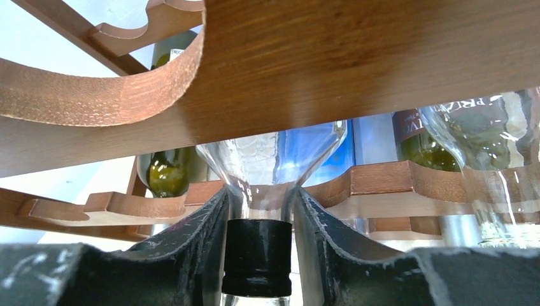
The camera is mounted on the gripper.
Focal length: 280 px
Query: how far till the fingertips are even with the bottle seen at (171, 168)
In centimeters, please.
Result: The along-axis distance from the fingertips to the bottle seen at (171, 168) works out to 11.1 centimeters.
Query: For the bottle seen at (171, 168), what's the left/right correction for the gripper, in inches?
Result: The lateral offset of the bottle seen at (171, 168) from the gripper fingertips is 4.3 inches left.
